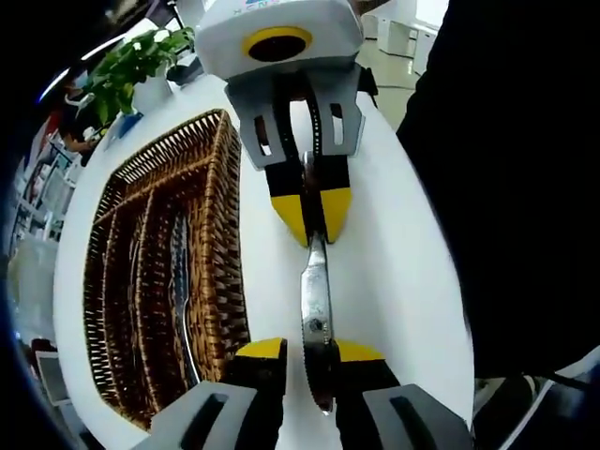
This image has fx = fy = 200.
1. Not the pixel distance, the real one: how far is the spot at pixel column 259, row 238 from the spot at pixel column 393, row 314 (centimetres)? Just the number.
13.2
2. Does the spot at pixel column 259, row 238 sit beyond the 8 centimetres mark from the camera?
yep
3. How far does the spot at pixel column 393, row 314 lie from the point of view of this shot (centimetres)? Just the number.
14.3
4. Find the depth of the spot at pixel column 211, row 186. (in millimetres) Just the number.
137
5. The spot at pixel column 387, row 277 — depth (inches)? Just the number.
6.0
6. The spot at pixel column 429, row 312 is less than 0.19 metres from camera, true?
yep
